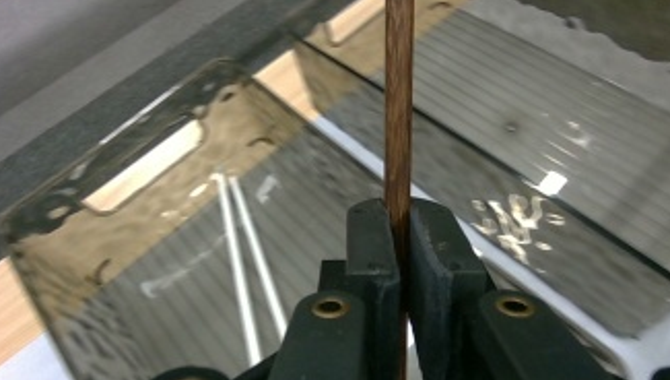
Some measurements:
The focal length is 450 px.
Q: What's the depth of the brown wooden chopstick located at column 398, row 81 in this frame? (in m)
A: ~0.091 meters.
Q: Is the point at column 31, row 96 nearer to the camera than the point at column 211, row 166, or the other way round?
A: The point at column 211, row 166.
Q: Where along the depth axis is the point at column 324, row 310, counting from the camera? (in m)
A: ~0.068 meters.
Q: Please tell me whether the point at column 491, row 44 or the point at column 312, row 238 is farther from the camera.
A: The point at column 491, row 44.
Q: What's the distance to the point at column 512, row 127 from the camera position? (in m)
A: ~0.297 meters.
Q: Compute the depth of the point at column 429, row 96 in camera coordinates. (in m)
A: ~0.324 meters.
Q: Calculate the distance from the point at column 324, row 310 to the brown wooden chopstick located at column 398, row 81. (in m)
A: ~0.049 meters.
